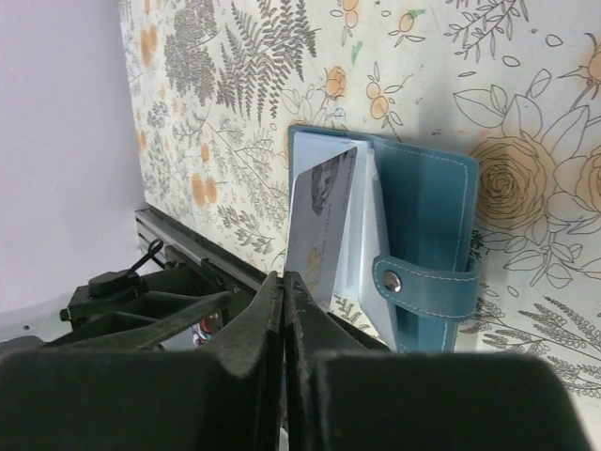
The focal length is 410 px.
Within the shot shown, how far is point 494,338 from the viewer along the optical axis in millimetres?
187

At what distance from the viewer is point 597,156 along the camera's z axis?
0.464ft

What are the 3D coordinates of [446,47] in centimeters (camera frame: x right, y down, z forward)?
(6.4, -7.8, 18.0)

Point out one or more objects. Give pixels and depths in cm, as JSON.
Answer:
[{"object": "open blue card holder", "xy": [425, 211], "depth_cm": 19.1}]

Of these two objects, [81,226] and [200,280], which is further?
[81,226]

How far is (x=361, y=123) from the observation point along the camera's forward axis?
231 millimetres

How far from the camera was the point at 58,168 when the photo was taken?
2.231 ft

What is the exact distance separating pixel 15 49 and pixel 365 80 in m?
0.64

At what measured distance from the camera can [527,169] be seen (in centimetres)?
16.1

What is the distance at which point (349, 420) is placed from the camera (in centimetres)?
3.1

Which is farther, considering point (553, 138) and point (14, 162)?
point (14, 162)

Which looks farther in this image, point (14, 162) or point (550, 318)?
point (14, 162)

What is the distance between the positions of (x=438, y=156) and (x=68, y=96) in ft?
2.24

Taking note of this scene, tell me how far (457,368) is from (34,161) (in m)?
0.78

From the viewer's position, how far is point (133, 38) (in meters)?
0.56

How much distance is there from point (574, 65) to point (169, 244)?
53.6 centimetres

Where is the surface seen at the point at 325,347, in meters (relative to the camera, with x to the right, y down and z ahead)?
(0.005, 0.024, 0.081)

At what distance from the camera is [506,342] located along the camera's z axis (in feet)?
0.60
